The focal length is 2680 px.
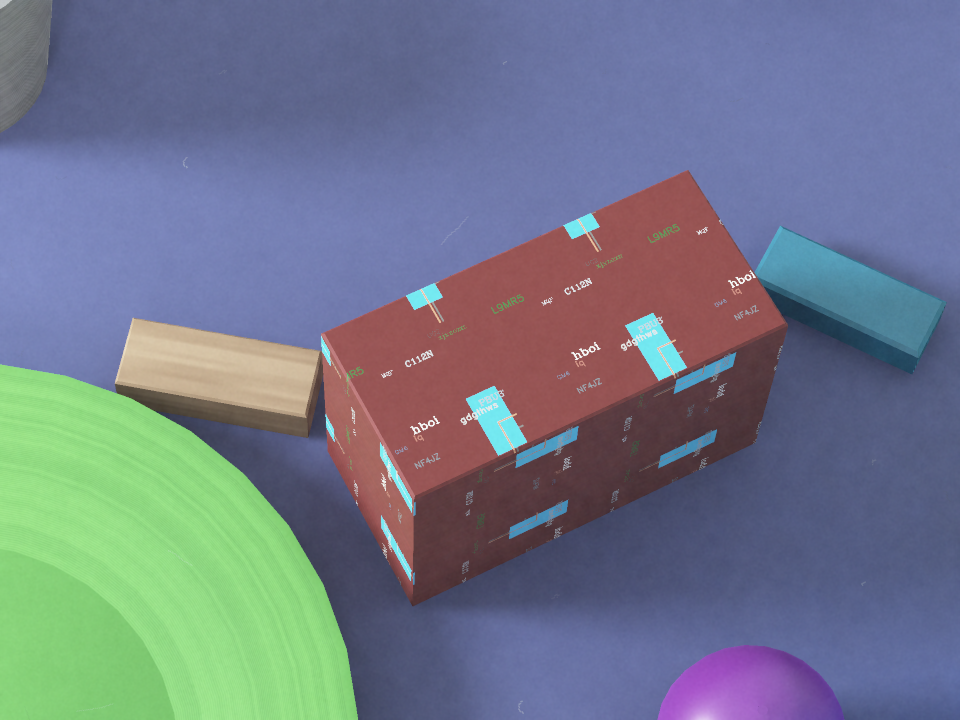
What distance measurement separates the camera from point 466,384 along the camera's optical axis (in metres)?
0.776

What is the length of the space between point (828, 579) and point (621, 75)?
7.72 inches

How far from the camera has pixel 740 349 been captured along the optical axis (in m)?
0.785

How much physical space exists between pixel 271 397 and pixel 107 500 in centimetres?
6.1

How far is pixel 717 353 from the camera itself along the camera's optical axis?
0.782m

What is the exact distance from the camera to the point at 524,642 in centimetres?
82.9

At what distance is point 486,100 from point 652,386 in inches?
6.97

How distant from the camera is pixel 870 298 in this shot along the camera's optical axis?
0.870m

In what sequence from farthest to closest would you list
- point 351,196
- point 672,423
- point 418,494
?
1. point 351,196
2. point 672,423
3. point 418,494

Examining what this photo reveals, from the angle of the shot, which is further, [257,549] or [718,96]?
[718,96]

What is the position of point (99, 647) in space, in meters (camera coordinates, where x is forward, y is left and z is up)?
(0.820, 0.117, -0.088)

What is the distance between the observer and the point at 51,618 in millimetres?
824

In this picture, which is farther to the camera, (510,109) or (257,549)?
(510,109)

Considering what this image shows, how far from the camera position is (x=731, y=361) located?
2.592ft

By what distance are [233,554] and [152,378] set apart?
6.6 centimetres

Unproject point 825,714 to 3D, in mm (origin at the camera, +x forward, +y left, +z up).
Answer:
(769, -99, -102)

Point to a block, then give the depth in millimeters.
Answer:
[849,299], 870 millimeters

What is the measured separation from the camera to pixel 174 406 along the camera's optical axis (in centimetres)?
85.5
